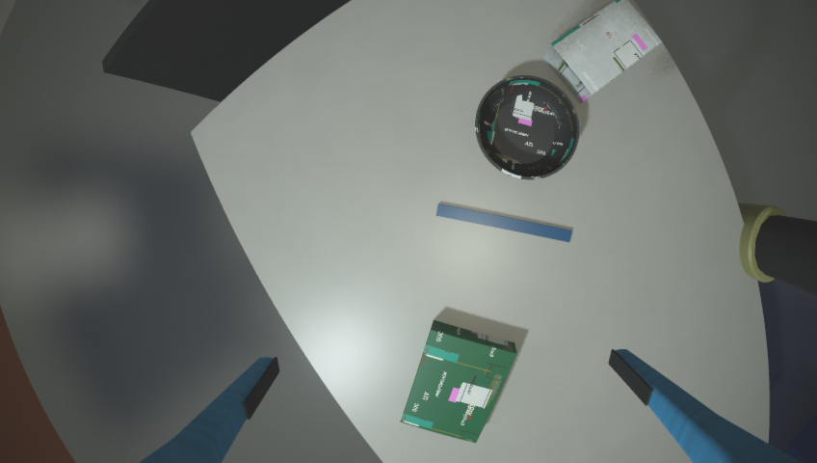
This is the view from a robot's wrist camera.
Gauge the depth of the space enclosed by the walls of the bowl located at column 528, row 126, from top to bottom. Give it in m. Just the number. 0.032
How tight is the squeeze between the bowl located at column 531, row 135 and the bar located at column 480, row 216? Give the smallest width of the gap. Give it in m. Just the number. 0.044
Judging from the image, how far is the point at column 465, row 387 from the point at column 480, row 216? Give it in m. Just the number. 0.173
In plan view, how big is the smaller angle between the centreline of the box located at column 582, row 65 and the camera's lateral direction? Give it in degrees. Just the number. 38
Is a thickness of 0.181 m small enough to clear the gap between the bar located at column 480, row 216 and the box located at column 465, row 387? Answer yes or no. no
